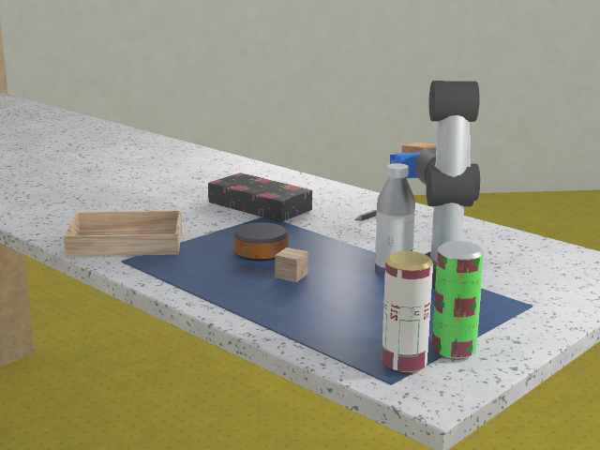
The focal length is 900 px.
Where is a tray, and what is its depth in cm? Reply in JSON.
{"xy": [121, 227], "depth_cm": 148.7}
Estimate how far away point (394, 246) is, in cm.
128.6
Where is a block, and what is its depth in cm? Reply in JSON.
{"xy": [291, 264], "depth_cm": 128.5}
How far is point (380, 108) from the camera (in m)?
4.325
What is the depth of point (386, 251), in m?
1.292
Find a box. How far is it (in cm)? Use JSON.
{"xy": [260, 197], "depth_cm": 154.9}
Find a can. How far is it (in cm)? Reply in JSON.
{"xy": [457, 299], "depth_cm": 104.0}
